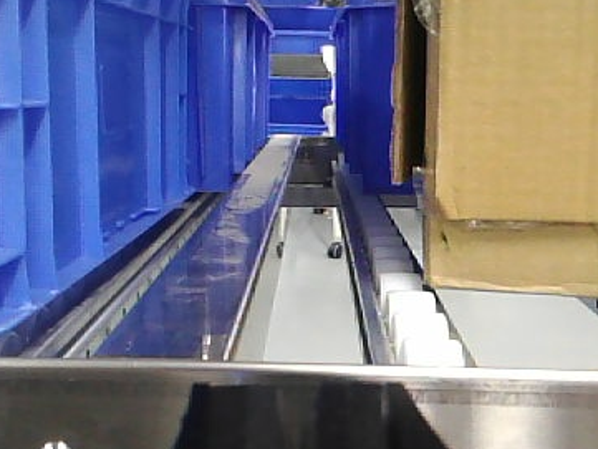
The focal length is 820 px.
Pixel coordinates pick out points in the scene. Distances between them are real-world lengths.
Question: So how far is the spot at pixel 28,312 from the spot at pixel 108,441? Tell me briefly.
Answer: Around 12.0 centimeters.

Question: Check whether the spot at pixel 545,101 lies at a greater depth than the spot at pixel 431,348. Answer yes or no.
Answer: yes

Question: Range to the spot at pixel 433,289? Tell me briefly.
Answer: Estimated at 42.1 centimeters.

Question: Quick one: depth of the spot at pixel 28,312? Tell me briefly.
Answer: Looks like 31.2 centimeters.

Question: i need the depth for the spot at pixel 108,441
Tell me briefly.
Answer: Maybe 20.8 centimeters.

Question: For this image, is the camera closer to the spot at pixel 507,287 or not, when compared with the spot at pixel 120,183? Answer yes or no.
Answer: yes

Question: Length of the straight line joining the spot at pixel 433,289 and the spot at pixel 507,287? Tell me briefly.
Answer: Looks like 4.3 centimeters.

